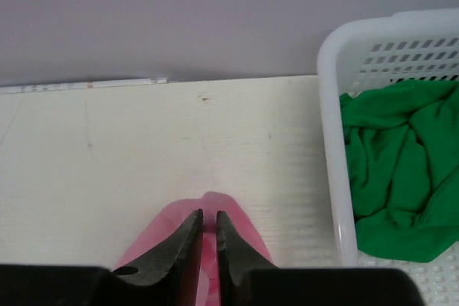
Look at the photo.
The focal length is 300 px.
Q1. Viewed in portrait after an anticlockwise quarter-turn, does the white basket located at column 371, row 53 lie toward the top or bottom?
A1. top

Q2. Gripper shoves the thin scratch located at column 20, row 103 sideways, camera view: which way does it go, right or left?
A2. left

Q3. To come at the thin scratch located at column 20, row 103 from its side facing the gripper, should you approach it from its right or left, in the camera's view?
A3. right

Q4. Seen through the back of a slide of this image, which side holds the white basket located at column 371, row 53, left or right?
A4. left

